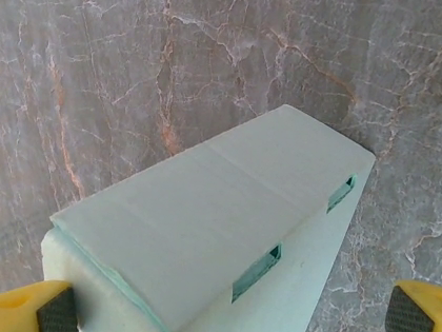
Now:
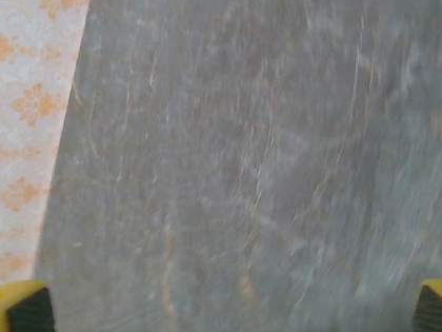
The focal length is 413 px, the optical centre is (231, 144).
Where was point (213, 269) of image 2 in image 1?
[120, 116]
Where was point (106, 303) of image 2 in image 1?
[6, 184]
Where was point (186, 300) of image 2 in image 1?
[94, 167]
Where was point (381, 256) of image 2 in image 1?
[397, 38]
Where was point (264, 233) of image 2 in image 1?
[187, 41]
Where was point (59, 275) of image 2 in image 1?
out of view
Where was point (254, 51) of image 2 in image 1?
out of view
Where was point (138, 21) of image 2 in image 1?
out of view
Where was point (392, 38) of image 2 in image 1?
out of view
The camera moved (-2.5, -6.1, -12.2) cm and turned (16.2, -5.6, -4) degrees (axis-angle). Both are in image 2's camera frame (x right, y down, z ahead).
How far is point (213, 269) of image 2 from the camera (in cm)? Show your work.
In image 1: (120, 116)
Lens distortion: small
Without the rotation = (120, 116) rotated by (-16.2, 5.6, 4) degrees = (159, 227)
Disparity in x = 159 − 213 = -54 px
Pixels from centre = 159 − 231 = -72 px
Depth = (focal length × move right − pixels from centre × move ahead) ÷ disparity = (413 × (-2.5) − (-72) × (-12.2)) ÷ (-54) = (-1032.5 − 878.4) ÷ (-54) = -1910.9 ÷ (-54) = 35.4 cm
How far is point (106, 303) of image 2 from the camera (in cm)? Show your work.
In image 1: (6, 184)
Lens distortion: small
Without the rotation = (6, 184) rotated by (-16.2, 5.6, 4) degrees = (37, 288)
Disparity in x = 37 − 106 = -69 px
Pixels from centre = 37 − 231 = -194 px
Depth = (focal length × move right − pixels from centre × move ahead) ÷ disparity = (413 × (-2.5) − (-194) × (-12.2)) ÷ (-69) = (-1032.5 − 2366.8) ÷ (-69) = -3399.3 ÷ (-69) = 49.3 cm
